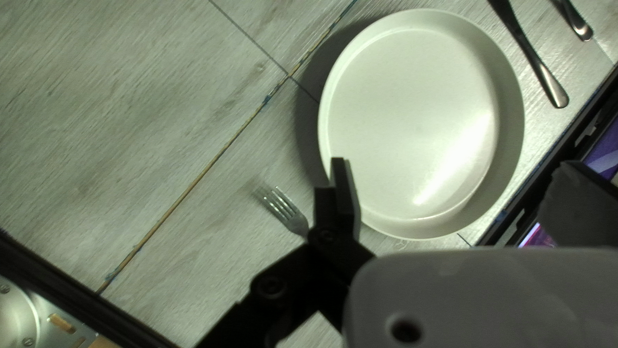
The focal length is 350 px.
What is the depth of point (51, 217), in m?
0.326
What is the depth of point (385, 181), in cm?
39.5
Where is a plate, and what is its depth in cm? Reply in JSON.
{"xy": [421, 116], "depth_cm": 39.9}
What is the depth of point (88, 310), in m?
0.334
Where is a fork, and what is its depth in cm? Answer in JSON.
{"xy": [275, 201], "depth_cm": 37.1}
